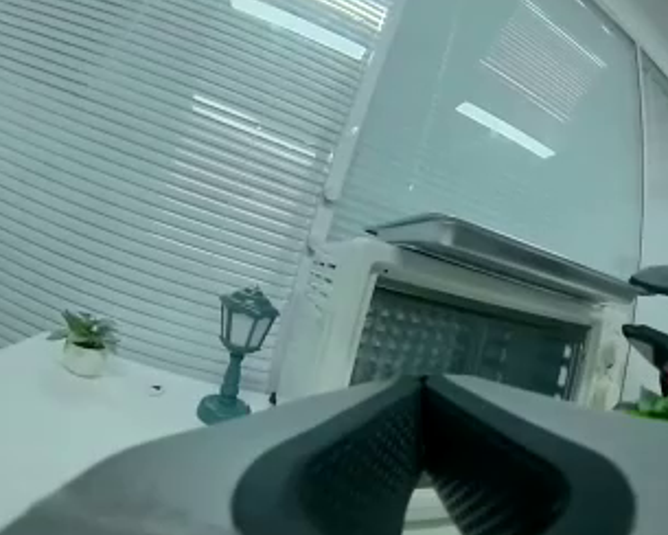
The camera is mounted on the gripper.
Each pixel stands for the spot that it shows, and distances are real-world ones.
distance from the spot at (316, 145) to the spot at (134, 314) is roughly 0.438 m
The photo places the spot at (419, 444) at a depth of 0.105 m.
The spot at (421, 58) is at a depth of 0.633 m.
